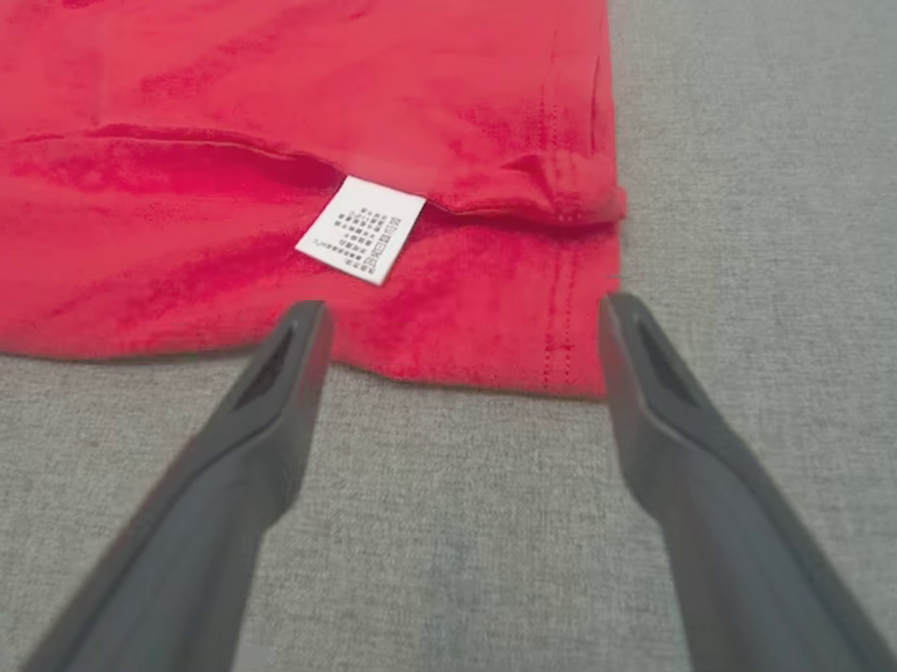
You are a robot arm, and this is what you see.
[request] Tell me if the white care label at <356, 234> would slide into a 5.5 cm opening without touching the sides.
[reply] Yes
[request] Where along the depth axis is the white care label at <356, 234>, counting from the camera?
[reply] Its depth is about 18.9 cm.
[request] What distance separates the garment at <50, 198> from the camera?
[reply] 22.5 cm from the camera.
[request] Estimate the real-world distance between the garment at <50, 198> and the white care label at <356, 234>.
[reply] Roughly 11.5 cm.
